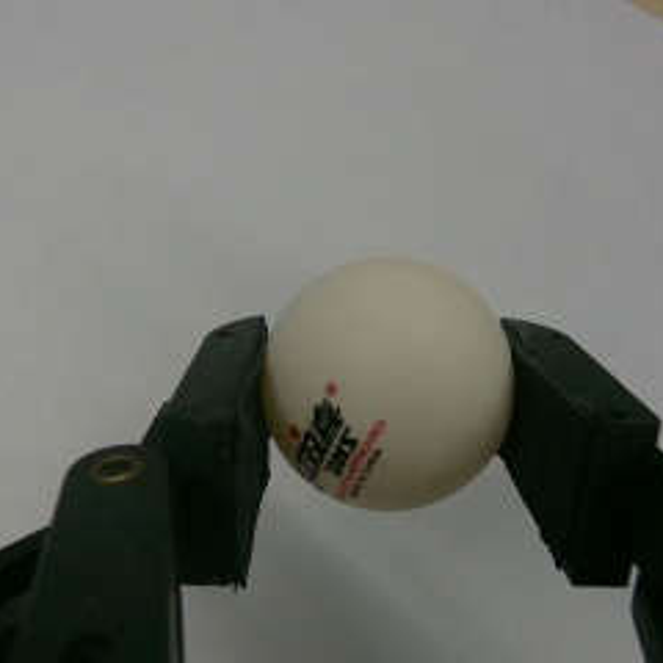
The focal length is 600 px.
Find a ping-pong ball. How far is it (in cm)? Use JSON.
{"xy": [388, 366], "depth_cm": 7.3}
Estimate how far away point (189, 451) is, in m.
0.07
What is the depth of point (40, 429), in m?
0.15
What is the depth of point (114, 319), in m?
0.17
